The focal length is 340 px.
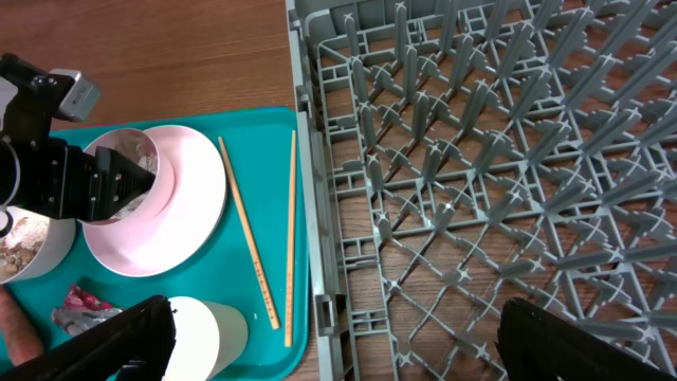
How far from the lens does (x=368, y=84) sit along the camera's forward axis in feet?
1.376

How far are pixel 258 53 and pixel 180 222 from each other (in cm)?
25.0

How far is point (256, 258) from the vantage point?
0.371m

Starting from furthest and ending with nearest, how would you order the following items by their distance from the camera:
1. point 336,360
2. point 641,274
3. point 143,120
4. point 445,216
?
point 143,120 → point 641,274 → point 445,216 → point 336,360

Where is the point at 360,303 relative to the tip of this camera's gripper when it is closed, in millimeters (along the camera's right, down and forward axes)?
(25, 78, 244)

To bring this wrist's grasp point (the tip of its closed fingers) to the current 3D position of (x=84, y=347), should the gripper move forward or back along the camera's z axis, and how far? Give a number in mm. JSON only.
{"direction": "back", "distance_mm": 30}

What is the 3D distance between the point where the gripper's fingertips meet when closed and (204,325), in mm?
224

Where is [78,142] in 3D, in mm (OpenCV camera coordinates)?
(-361, -65, 479)

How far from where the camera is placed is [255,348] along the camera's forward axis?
35.0 cm

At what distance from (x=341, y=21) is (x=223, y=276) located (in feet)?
1.080

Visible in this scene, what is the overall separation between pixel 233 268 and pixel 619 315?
14.60 inches

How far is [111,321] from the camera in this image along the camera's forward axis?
7.5 cm

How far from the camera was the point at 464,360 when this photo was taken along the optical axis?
0.308 metres

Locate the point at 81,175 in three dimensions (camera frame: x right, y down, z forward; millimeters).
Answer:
(-214, -11, 287)

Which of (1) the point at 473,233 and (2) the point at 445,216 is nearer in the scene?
(2) the point at 445,216

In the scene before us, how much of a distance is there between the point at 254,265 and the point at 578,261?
308 mm

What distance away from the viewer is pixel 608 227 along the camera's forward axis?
0.316 meters

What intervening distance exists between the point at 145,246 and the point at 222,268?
10.3 centimetres

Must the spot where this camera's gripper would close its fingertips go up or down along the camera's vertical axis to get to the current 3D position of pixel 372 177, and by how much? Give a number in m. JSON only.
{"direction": "up", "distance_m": 0.046}

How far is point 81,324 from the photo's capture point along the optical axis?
0.370 metres

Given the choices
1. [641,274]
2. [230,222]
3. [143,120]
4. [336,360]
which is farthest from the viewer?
[143,120]

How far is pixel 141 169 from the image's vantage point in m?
0.353

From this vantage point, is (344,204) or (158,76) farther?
(158,76)

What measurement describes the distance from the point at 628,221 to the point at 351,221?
261mm

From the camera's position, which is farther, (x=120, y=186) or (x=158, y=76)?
(x=158, y=76)

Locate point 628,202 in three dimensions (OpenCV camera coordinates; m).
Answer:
(0.279, 0.013, 0.323)

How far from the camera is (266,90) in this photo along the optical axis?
1.483ft
